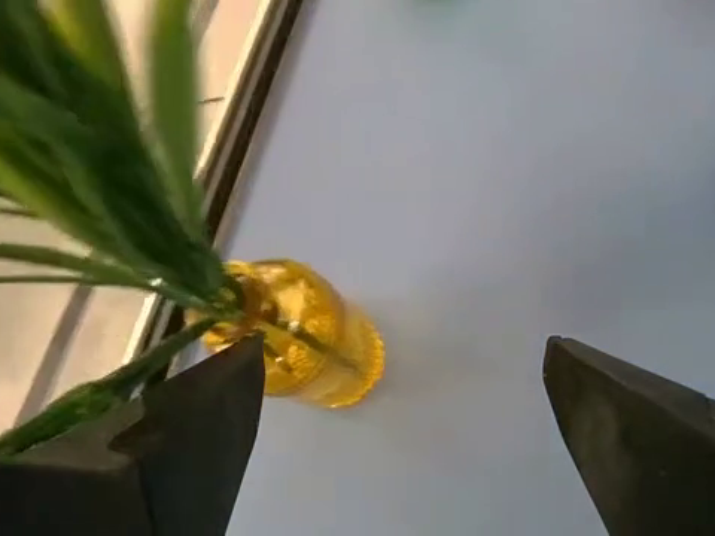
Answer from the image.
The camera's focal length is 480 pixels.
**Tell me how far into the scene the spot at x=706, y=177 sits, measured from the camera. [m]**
0.266 m

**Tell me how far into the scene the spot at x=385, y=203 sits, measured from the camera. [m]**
0.328 m

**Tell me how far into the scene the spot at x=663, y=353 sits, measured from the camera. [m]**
0.246 m

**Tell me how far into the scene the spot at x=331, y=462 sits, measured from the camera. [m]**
0.284 m

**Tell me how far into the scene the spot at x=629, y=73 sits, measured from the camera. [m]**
0.301 m

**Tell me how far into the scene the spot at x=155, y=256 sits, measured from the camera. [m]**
0.125 m

